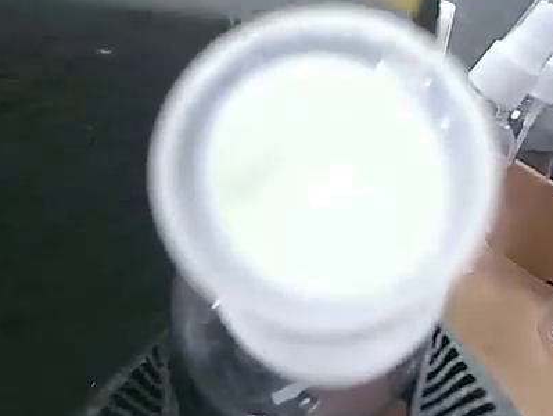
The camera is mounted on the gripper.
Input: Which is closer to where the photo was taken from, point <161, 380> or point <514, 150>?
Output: Point <161, 380>.
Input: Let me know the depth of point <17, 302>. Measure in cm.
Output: 26.1 cm.
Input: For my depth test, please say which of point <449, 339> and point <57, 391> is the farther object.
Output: Point <57, 391>.
